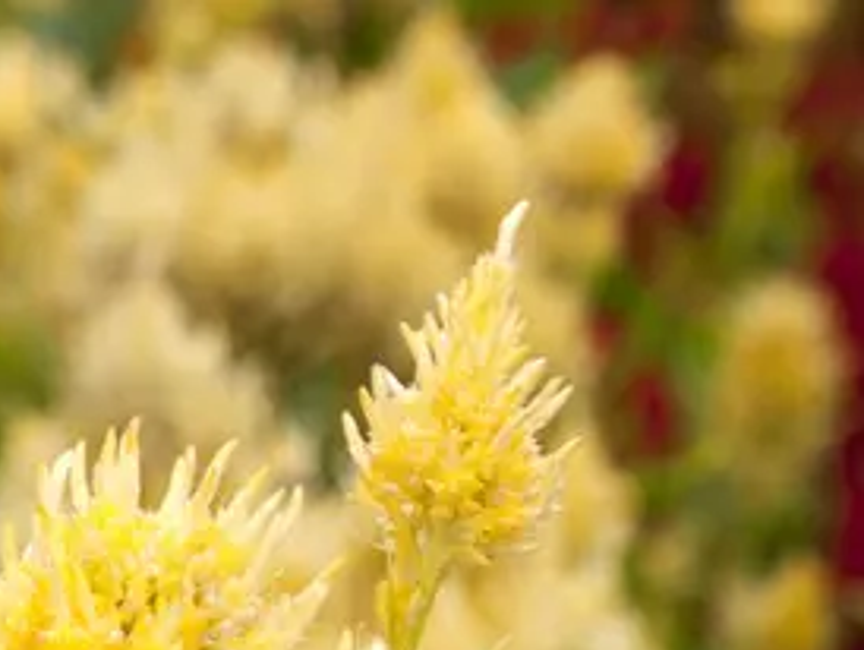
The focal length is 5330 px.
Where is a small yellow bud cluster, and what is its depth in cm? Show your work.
Location: (461, 427)
Edges: (430, 572), (521, 206)
Apparent span = √((521 - 430)² + (572 - 206)²) = 377 px
Physical span ≈ 5.0 cm
Distance = focal length · physical span / apparent span = 5330 · 5.0 / 377 = 70.7 cm
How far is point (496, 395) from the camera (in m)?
0.697
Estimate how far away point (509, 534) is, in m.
0.708
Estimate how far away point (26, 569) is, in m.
0.682
